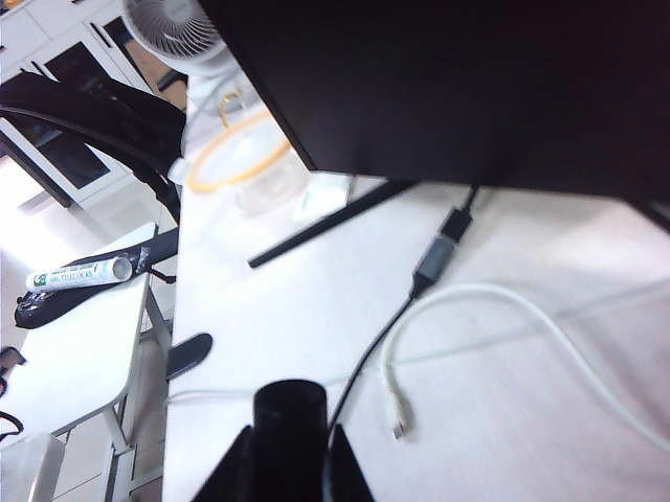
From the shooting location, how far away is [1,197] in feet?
11.539

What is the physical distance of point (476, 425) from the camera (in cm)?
29.8

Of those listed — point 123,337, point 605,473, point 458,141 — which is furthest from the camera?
point 123,337

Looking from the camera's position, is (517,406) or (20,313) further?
(20,313)

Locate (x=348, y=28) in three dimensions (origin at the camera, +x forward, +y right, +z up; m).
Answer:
(0.325, 0.005, 0.150)

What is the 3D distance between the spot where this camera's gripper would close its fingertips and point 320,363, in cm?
29.7

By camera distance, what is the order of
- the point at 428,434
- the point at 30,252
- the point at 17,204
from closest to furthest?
the point at 428,434
the point at 30,252
the point at 17,204

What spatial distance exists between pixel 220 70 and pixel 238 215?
0.464 metres

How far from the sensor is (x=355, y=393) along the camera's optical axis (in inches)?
13.90

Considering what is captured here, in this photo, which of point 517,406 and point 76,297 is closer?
point 517,406

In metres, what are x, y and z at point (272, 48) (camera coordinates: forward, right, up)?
(0.384, -0.055, 0.162)

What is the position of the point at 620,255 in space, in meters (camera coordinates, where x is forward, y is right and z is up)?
(0.336, 0.196, -0.004)

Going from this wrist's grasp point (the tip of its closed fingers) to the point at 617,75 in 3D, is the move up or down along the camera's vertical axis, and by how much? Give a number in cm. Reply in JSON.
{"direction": "up", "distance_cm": 12.9}

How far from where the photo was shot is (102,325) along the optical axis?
129.5cm

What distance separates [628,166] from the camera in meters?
0.297

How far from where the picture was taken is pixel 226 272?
0.545 m

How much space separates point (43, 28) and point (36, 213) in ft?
5.092

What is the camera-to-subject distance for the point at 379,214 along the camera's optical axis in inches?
19.35

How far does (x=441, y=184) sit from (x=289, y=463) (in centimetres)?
42.2

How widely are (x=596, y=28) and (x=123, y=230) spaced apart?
2826 millimetres

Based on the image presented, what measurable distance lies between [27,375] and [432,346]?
132.8 centimetres

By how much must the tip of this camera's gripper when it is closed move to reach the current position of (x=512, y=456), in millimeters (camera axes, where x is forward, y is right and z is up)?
(180, 108, -82)

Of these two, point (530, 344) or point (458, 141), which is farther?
point (458, 141)

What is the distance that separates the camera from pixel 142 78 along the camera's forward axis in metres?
2.875

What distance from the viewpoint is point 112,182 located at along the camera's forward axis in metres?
3.247

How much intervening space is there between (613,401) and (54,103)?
1.429m

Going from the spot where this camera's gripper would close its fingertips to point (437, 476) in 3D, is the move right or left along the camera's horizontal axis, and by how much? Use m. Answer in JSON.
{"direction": "right", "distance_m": 0.067}
